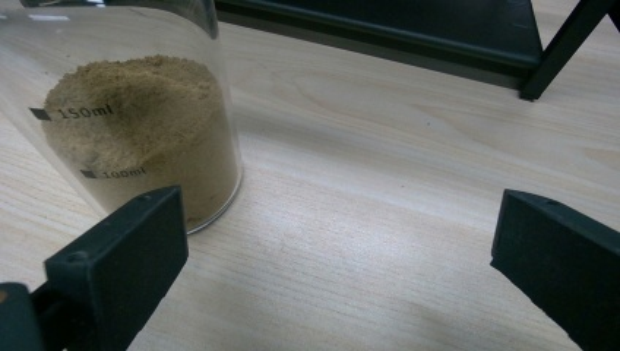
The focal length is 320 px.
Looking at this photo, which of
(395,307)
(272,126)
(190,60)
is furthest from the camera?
(272,126)

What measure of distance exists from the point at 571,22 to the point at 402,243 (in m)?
0.160

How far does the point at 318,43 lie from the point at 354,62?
0.035 m

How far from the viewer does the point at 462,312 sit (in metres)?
0.130

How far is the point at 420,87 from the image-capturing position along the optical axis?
0.219 m

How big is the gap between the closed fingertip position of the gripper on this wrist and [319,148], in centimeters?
7.3

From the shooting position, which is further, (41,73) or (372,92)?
(372,92)

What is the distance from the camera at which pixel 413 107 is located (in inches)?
8.12

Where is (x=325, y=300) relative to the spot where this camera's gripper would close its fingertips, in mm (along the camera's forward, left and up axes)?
(18, 2, -45)

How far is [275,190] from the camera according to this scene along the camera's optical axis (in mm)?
163

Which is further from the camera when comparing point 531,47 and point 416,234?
point 531,47

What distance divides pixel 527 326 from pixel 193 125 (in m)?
0.151

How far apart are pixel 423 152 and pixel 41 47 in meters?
0.170

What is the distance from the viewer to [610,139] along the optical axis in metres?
0.195

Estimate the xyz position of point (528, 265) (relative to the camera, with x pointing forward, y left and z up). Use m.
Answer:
(0.081, -0.056, -0.023)

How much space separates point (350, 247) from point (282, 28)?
0.183m

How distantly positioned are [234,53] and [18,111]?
17.1 centimetres

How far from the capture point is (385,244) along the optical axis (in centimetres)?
14.7

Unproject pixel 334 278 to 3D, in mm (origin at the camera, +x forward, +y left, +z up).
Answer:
(136, -11, -44)

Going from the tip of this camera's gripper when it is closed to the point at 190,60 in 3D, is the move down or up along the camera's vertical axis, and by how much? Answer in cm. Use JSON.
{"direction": "up", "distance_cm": 4.0}

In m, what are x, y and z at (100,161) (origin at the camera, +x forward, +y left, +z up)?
(0.097, 0.064, 0.004)

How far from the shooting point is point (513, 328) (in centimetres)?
12.7

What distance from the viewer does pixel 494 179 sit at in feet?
0.570

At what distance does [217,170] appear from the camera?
0.427 feet

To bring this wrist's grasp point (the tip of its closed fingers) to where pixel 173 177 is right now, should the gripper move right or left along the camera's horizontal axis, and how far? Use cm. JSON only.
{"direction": "left", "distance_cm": 5.7}

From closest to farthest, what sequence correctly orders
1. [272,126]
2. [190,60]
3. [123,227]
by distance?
[123,227], [190,60], [272,126]

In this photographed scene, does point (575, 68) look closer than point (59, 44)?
No
